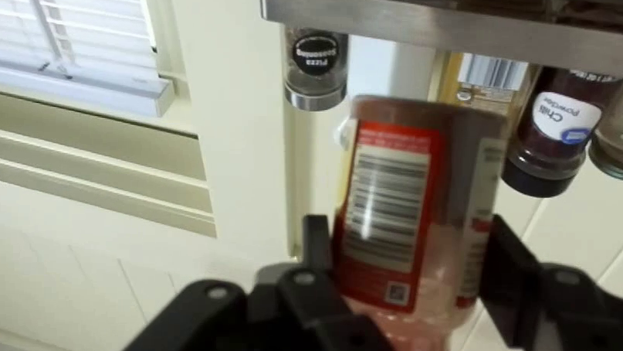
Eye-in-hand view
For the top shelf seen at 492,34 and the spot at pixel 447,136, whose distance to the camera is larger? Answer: the top shelf seen at 492,34
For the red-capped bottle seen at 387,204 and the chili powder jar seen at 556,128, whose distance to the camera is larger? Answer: the chili powder jar
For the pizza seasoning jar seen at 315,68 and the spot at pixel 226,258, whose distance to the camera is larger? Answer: the spot at pixel 226,258
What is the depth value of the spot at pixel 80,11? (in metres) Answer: approx. 0.583 metres
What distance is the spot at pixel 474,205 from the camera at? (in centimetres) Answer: approx. 14.5 centimetres
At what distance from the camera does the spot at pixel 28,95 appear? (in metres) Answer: approx. 0.730 metres
